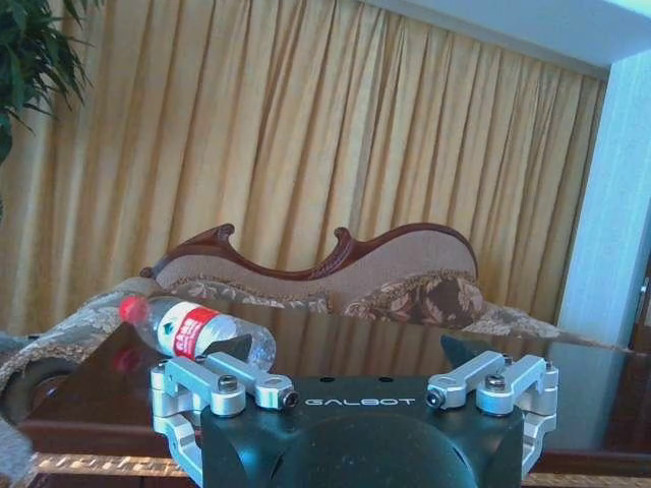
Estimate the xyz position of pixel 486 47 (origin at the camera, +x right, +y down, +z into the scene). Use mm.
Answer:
(1088, -1373, 2703)

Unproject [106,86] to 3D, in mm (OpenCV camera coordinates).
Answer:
(-1206, -887, 2174)

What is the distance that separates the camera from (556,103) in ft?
9.433

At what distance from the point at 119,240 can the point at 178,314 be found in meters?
2.119

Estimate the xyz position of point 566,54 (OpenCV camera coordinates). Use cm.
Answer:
(149.1, -121.3, 247.3)

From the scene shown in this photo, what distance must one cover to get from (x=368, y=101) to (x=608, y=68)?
5.117ft

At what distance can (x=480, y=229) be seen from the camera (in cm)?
283.0

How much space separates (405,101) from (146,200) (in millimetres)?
1707

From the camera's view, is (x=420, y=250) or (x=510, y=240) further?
(x=510, y=240)

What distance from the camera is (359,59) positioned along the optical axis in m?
2.475

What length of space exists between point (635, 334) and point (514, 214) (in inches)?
42.26

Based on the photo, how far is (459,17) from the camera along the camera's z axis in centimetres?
229.9

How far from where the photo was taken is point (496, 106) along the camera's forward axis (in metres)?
2.761

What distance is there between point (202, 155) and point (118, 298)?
47.24 inches

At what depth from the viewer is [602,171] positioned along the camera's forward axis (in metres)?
2.393

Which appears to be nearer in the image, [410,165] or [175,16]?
[175,16]

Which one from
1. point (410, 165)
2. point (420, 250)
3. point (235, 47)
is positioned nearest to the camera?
point (420, 250)

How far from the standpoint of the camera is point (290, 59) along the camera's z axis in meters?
2.401

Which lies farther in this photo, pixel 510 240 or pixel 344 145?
pixel 510 240

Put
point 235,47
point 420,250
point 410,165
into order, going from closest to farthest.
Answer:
1. point 420,250
2. point 235,47
3. point 410,165

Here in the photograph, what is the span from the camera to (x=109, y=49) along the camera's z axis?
84.85 inches

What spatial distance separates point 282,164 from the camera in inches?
96.28

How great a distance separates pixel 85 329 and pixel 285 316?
0.626 m
